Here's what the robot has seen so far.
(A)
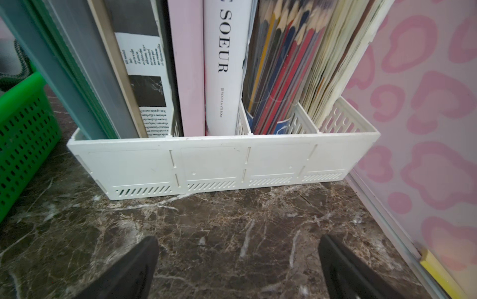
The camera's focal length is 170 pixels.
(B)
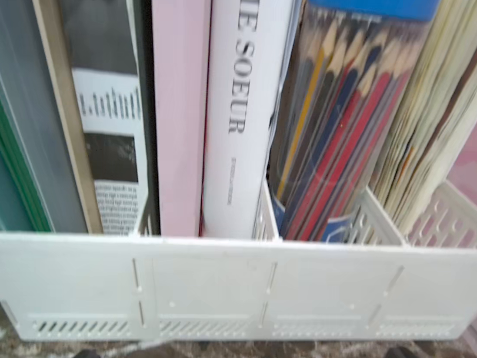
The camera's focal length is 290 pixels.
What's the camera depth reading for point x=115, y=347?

Around 196 mm.

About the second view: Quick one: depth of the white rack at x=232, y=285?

Looks like 178 mm.

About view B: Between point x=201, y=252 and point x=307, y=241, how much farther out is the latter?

55 mm more distance.

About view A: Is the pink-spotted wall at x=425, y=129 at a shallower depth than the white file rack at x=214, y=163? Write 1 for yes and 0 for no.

0

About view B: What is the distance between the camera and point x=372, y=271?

Roughly 178 mm.

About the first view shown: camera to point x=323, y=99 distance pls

246 mm.

